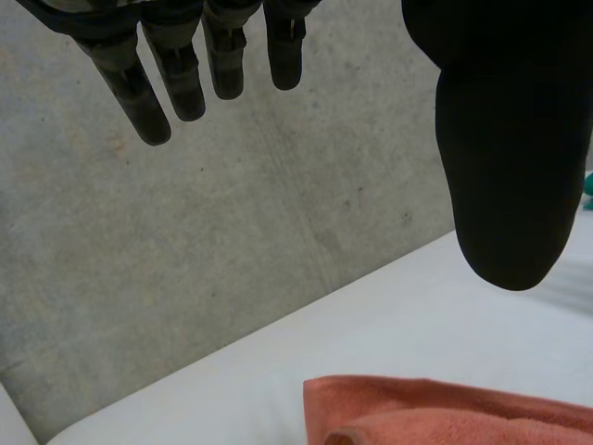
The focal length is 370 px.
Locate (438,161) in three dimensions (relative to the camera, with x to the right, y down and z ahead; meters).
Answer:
(0.304, -0.138, 0.782)

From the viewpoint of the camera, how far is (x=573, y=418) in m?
0.266

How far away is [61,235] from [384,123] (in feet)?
2.067

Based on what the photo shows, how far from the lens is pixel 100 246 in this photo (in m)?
0.618

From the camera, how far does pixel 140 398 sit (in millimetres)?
614

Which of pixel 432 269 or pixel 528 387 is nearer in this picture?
pixel 528 387

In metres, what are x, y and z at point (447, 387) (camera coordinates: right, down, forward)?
(0.132, 0.143, 0.318)

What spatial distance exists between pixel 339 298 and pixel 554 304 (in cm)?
34.8

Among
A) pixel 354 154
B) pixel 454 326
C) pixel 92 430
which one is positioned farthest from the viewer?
pixel 354 154

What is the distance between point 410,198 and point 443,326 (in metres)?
0.362

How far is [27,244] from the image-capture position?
1.934 feet

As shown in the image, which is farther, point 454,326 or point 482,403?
point 454,326

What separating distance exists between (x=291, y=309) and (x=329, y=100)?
414 mm

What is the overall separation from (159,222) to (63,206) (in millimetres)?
154

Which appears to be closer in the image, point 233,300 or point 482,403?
point 482,403

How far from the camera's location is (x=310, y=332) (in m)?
0.598

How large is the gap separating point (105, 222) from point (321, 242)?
1.290 feet

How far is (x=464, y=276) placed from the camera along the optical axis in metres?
0.569

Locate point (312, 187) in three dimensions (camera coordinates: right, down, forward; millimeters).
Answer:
(30, -74, 711)

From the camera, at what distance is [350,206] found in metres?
0.734

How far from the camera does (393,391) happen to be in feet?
1.085

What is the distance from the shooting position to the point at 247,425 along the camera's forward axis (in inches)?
16.77

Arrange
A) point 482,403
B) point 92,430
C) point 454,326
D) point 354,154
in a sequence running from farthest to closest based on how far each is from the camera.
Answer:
point 354,154, point 92,430, point 454,326, point 482,403
